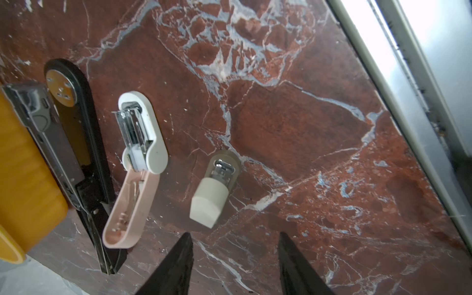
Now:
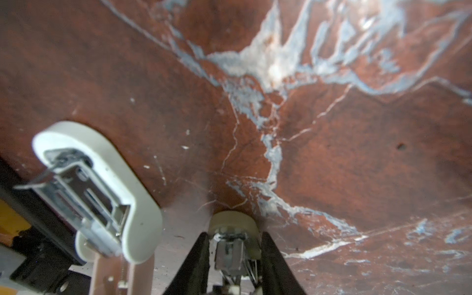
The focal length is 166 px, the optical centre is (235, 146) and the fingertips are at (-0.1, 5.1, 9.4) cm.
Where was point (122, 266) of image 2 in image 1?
[141, 175]
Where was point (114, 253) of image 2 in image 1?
[139, 167]
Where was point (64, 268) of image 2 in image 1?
[98, 199]
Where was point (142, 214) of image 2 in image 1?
[158, 147]
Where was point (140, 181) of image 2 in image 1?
[160, 130]
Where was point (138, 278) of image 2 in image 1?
[149, 182]
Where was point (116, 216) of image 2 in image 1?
[145, 145]
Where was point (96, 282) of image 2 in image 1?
[126, 182]
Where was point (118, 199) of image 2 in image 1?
[148, 136]
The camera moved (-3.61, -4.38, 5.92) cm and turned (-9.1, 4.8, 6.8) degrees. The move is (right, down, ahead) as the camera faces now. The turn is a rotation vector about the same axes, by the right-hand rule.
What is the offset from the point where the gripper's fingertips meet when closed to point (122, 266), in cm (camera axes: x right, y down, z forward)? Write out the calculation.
Same point in image 1: (141, 175)
Lens distortion: small
Corrected for the turn = (141, 175) rotated by (9.1, -4.8, -6.8) degrees = (127, 161)
Shift in y = 161 - 266 = -105 px
Pixels from centre = 161 - 146 = 15 px
Depth = (focal length * move down - pixels from centre * move ahead) / shift = (166 * (-4.38) - 15 * 5.92) / (-105) = (-727.08 - 88.8) / (-105) = -815.88 / (-105) = 7.8 cm
Right of the camera ~ -5.3 cm
Down from the camera ~ 5.3 cm
From the fingertips = (right, down, depth) - fingertips = (-5.3, 5.3, 7.8) - (-0.1, 5.1, 9.4) = (-5.2, 0.2, -1.6) cm
Between the fingers? no
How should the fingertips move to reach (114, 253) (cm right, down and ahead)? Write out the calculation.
Same point in image 1: (139, 167)
Lens distortion: small
Corrected for the turn = (139, 167) rotated by (9.1, -4.8, -6.8) degrees = (123, 153)
Shift in y = 153 - 253 = -100 px
Pixels from centre = 153 - 146 = 7 px
Depth = (focal length * move down - pixels from centre * move ahead) / shift = (166 * (-4.38) - 7 * 5.92) / (-100) = (-727.08 - 41.44) / (-100) = -768.52 / (-100) = 7.7 cm
Right of the camera ~ -5.6 cm
Down from the camera ~ 4.6 cm
From the fingertips = (right, down, depth) - fingertips = (-5.6, 4.6, 7.7) - (-0.1, 5.1, 9.4) = (-5.5, -0.5, -1.7) cm
Between the fingers? no
